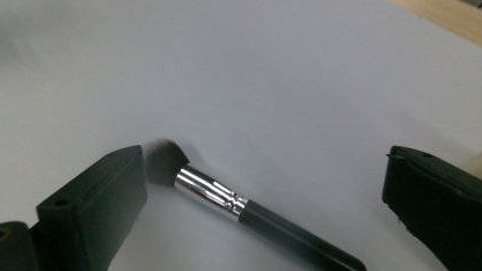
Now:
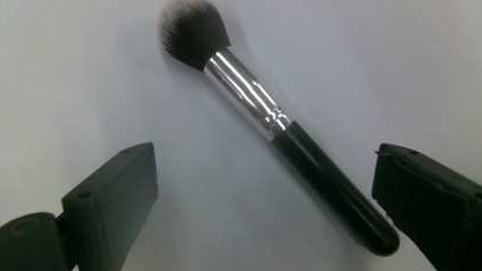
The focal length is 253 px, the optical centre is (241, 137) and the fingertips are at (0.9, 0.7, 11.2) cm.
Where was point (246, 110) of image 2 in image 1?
[213, 203]
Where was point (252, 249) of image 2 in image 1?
out of view
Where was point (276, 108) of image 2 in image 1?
[233, 194]
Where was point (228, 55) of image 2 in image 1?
[189, 168]
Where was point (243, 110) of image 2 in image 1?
[210, 204]
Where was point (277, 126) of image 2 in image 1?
[238, 207]
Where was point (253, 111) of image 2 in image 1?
[217, 202]
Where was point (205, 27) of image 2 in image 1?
[169, 155]
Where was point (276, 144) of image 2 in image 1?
[241, 221]
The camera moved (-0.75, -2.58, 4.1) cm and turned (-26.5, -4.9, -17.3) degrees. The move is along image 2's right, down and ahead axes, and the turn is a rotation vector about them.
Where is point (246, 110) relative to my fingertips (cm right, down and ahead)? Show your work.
In image 1: (213, 203)
Lens distortion: small
With the camera's turn undone = (213, 203) rotated by (26.5, 4.9, 17.3) degrees = (235, 77)
Disparity in y = 77 - 110 = -33 px
Pixels from centre = 77 - 137 = -60 px
Depth = (focal length × move down - pixels from centre × move ahead) / disparity = (253 × (-2.58) - (-60) × 4.1) / (-33) = (-652.74 - (-246)) / (-33) = -406.74 / (-33) = 12.3 cm
Right of the camera = (x - centre x) × depth / focal length = (246 - 241) × 12.3 / 253 = 0.2 cm
Down from the camera = (y - centre y) × depth / focal length = (110 - 137) × 12.3 / 253 = -1.3 cm
Offset = (right, down, depth) - fingertips = (0.2, -1.3, 12.3) - (0.9, 0.7, 11.2) = (-0.7, -2.0, 1.1) cm
Is that point where the fingertips would close? no
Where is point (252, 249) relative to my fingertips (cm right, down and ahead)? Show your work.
In image 1: out of view, so can't triangulate
Depth by eye ≈ 13.3 cm
Right of the camera = (x - centre x) × depth / focal length = (252 - 241) × 13.3 / 253 = 0.6 cm
Down from the camera = (y - centre y) × depth / focal length = (249 - 137) × 13.3 / 253 = 5.9 cm
Offset = (right, down, depth) - fingertips = (0.6, 5.9, 13.3) - (0.9, 0.7, 11.2) = (-0.3, 5.2, 2.1) cm
Is that point where the fingertips would close? no
